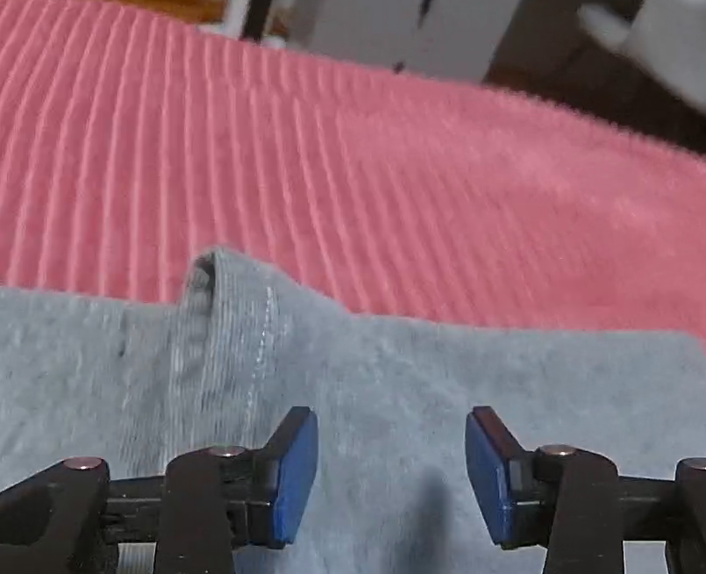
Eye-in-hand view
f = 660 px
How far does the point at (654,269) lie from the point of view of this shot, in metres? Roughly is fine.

approximately 0.40 metres

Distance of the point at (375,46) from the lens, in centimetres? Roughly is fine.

approximately 135 centimetres

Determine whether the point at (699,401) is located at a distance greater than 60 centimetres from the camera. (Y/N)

N

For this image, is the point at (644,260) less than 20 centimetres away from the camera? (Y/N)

N

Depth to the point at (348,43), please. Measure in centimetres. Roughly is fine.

approximately 133 centimetres

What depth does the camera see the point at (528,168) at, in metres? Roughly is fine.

approximately 0.44 metres

